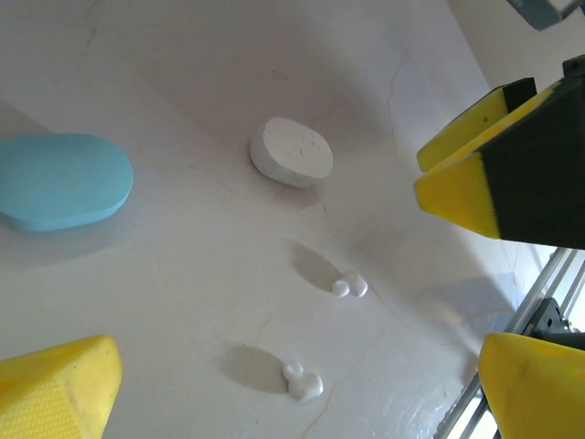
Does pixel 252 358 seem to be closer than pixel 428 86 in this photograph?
Yes

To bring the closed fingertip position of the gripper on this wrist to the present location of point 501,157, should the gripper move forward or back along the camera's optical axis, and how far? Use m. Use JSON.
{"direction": "forward", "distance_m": 0.034}

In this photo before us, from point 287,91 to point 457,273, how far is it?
9.41 inches

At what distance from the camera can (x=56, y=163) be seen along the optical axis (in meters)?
0.157

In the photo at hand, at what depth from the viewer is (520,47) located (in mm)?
565

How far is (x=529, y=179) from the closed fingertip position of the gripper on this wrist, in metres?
0.101

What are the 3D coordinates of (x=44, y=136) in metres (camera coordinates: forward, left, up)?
(0.158, 0.111, 0.037)

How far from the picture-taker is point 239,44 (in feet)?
0.913

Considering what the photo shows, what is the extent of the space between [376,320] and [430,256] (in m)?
0.102

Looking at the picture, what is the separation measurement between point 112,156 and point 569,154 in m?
0.188

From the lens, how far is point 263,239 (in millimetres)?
238

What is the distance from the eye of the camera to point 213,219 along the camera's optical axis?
22.1 cm

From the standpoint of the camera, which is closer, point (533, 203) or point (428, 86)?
point (533, 203)

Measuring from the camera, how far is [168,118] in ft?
0.734

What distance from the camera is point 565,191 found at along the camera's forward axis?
0.402 ft

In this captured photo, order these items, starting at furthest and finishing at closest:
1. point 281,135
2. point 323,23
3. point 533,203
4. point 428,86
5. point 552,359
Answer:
point 428,86 → point 323,23 → point 281,135 → point 533,203 → point 552,359

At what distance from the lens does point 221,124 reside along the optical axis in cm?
24.6

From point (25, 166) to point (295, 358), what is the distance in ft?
0.575

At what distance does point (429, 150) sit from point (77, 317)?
220 mm

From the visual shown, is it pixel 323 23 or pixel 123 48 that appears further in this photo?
pixel 323 23

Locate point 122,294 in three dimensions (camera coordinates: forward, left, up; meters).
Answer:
(0.180, 0.086, -0.038)

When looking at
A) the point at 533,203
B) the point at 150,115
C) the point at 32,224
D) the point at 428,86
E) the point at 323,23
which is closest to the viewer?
the point at 533,203

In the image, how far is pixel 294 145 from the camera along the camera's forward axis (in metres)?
0.241

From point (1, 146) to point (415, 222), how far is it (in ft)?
1.008

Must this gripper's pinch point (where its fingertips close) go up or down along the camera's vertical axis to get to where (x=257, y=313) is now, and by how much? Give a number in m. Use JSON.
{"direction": "down", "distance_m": 0.023}

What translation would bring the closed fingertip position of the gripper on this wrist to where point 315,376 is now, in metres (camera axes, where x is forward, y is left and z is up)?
(0.122, -0.012, -0.060)

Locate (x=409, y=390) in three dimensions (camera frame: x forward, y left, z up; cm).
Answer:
(27.2, -8.9, -13.1)
